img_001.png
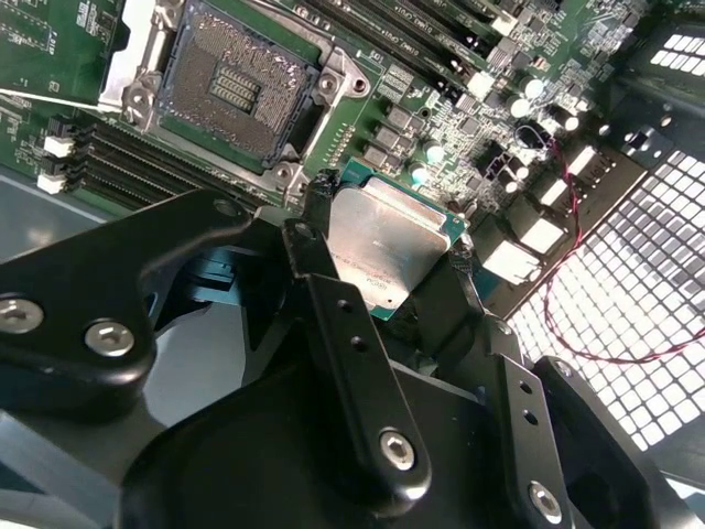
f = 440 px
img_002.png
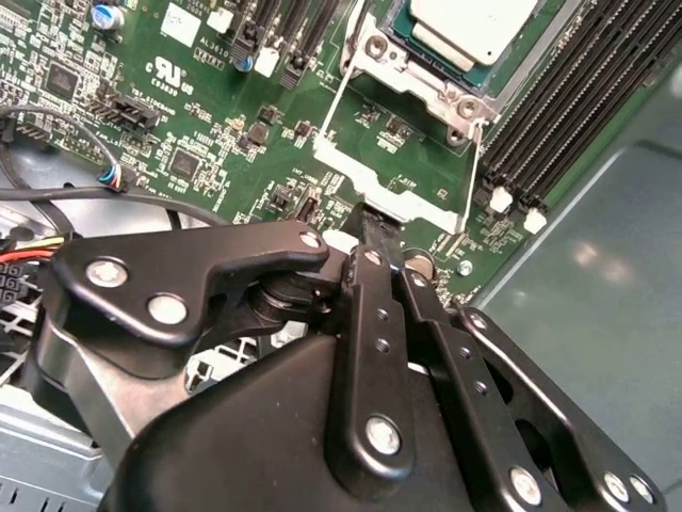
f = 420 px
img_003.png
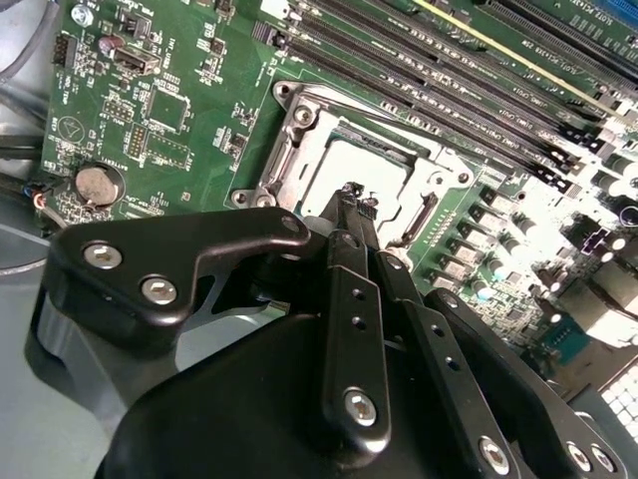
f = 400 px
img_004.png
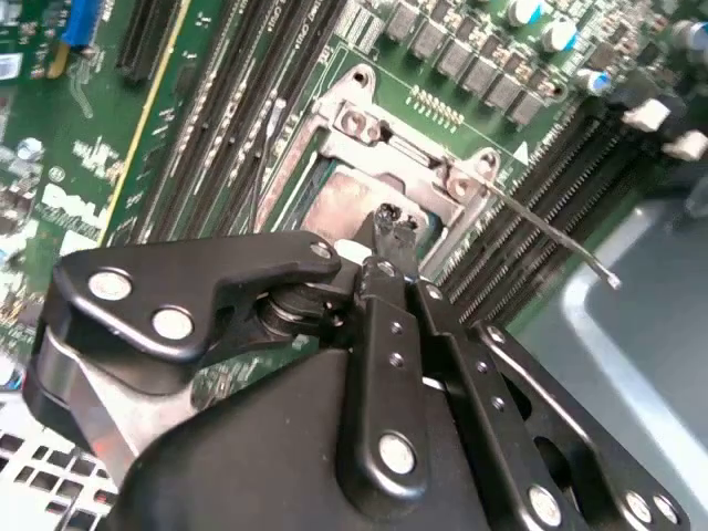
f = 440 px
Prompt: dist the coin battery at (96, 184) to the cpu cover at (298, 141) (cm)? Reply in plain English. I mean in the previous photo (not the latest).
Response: roughly 10.1 centimeters

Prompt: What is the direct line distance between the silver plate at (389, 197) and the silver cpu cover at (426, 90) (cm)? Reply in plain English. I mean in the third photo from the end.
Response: That's roughly 5.0 centimeters.

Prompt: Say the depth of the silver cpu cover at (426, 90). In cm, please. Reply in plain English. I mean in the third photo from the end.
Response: Maybe 17.3 centimeters.

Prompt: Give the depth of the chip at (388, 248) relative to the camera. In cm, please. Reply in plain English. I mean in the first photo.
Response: The chip at (388, 248) sits about 14.7 centimeters away.

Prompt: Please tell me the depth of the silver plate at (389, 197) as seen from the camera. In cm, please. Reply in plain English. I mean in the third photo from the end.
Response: About 19.7 centimeters from the camera.

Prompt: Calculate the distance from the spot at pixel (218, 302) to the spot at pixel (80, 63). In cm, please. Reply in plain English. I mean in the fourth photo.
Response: roughly 11.8 centimeters

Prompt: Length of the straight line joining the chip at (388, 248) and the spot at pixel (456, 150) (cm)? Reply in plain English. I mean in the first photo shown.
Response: That's roughly 8.8 centimeters.

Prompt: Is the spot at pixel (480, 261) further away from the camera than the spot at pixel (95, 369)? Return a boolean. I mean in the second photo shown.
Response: true

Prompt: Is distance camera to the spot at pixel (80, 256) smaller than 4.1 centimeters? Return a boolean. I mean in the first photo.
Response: false

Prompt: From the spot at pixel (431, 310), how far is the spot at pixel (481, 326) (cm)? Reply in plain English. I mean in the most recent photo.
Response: Roughly 1.5 centimeters.

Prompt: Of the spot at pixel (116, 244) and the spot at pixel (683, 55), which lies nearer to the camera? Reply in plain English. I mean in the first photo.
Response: Pretty sure it's the spot at pixel (116, 244).

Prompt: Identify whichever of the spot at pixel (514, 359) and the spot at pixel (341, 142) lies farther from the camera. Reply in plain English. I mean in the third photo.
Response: The spot at pixel (341, 142) is the farther one.

